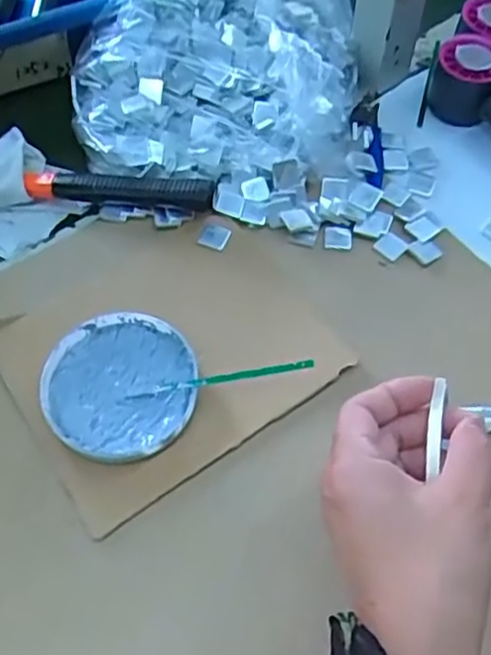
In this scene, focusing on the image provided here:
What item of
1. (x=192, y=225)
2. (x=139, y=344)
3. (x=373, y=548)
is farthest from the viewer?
(x=192, y=225)

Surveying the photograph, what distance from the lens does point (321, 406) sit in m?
0.46

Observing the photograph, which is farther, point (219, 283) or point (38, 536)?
point (219, 283)

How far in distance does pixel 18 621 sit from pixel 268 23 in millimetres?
484

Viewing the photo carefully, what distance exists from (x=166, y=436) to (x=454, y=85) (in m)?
0.37

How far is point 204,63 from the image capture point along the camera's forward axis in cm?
56.8

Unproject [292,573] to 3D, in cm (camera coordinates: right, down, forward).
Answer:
(2.7, 14.1, 40.8)

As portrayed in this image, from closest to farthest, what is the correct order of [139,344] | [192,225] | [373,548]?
[373,548]
[139,344]
[192,225]

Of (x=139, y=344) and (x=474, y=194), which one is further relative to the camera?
(x=474, y=194)

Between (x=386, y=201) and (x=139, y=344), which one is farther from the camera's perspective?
(x=386, y=201)

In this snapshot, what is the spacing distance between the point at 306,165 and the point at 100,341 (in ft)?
0.70

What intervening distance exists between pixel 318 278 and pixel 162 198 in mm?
134

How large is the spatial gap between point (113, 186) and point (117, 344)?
0.451 feet

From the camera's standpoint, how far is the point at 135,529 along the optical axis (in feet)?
1.39

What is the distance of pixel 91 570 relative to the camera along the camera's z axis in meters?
0.42

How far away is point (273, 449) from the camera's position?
0.45 m

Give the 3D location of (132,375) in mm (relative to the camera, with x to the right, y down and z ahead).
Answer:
(-77, 33, 471)

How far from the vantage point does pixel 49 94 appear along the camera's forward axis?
64.8 cm

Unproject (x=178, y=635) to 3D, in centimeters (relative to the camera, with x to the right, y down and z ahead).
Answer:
(-3.9, 17.6, 40.5)

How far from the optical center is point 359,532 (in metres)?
0.31

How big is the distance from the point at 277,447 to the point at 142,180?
233 millimetres

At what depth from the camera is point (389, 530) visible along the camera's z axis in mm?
301

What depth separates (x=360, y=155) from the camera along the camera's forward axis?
0.56 meters
